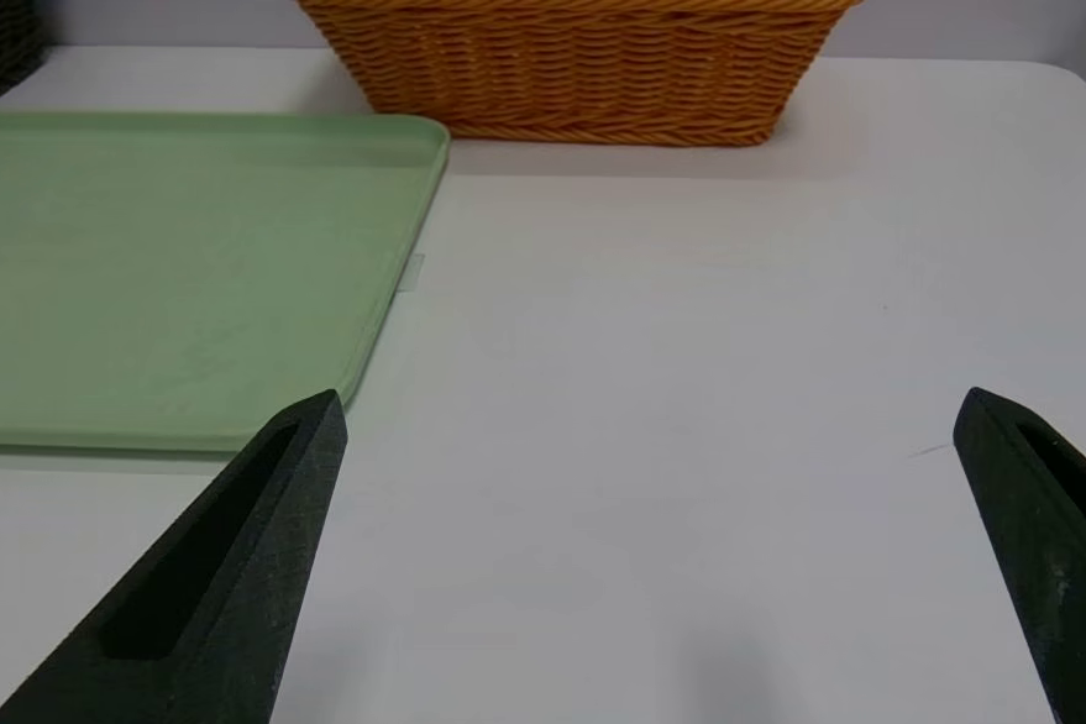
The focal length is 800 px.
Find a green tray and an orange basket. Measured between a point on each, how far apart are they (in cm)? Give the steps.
Green tray: at (80, 279), depth: about 34.2 cm
Orange basket: at (635, 72), depth: about 40.8 cm
Difference across the image: about 27.1 cm
Depth difference = 40.8 - 34.2 = 6.6 cm
Distance = sqrt(difference across the image^2 + depth difference^2) = sqrt(27.1^2 + 6.6^2) = 27.9 cm
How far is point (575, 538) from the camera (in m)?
0.240
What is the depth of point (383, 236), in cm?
36.9
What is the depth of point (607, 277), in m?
0.348
